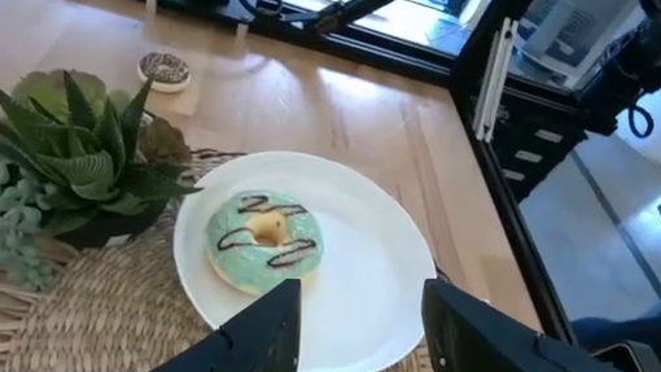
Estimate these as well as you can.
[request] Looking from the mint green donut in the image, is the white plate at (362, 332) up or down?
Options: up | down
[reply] down
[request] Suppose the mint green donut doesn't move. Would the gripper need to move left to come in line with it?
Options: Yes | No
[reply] Yes
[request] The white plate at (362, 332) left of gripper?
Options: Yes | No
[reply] No
